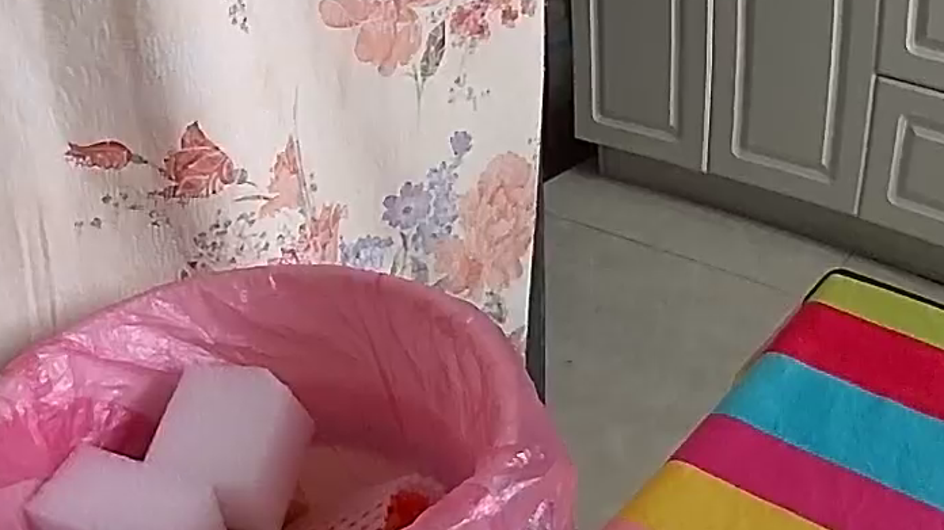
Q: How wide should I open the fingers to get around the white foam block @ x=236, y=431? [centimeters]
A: About 7.2 centimeters.
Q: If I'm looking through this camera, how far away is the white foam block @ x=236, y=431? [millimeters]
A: Maybe 393 millimeters.
